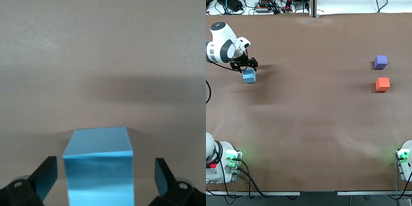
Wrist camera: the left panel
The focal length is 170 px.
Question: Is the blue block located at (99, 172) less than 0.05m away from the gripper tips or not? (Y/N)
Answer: Y

